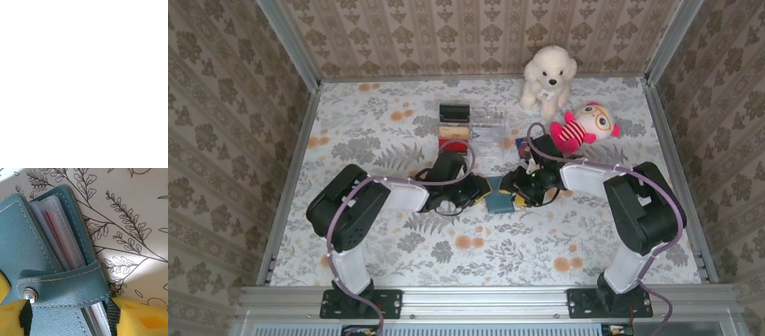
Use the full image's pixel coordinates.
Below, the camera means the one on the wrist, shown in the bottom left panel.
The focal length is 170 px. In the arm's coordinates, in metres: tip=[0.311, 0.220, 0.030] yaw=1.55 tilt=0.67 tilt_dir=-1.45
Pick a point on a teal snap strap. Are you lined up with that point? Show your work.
Teal snap strap: at (66, 285)
Spot straight below the gripper: (70, 306)
Offset right in the image ≈ -0.001 m
Offset up in the image ≈ 0.015 m
Image right, in the arm's axes = (cos(yaw), sin(yaw)) = (cos(1.55), sin(1.55)) = (0.021, 1.000)
Image up, in the arm's axes = (-sin(yaw), cos(yaw)) = (-1.000, 0.021)
Move = offset right × image right + offset up × image up = -0.001 × (0.021, 1.000) + 0.015 × (-1.000, 0.021) = (-0.015, -0.001) m
Target = tip + move = (0.311, 0.220) + (-0.015, -0.001) = (0.296, 0.219) m
Length of the move = √((-0.015)² + (-0.001)²) = 0.015 m
Lined up (within 0.02 m)? 0.015 < 0.02, so yes
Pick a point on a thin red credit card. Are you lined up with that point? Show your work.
Thin red credit card: at (57, 239)
Spot straight below the gripper: (70, 306)
Offset right in the image ≈ -0.012 m
Offset up in the image ≈ 0.036 m
Image right, in the arm's axes = (cos(yaw), sin(yaw)) = (cos(1.55), sin(1.55)) = (0.021, 1.000)
Image up, in the arm's axes = (-sin(yaw), cos(yaw)) = (-1.000, 0.021)
Move = offset right × image right + offset up × image up = -0.012 × (0.021, 1.000) + 0.036 × (-1.000, 0.021) = (-0.036, -0.011) m
Target = tip + move = (0.311, 0.220) + (-0.036, -0.011) = (0.275, 0.209) m
Length of the move = √((-0.036)² + (-0.011)²) = 0.038 m
Lined up (within 0.02 m)? 0.038 ≥ 0.02, so no
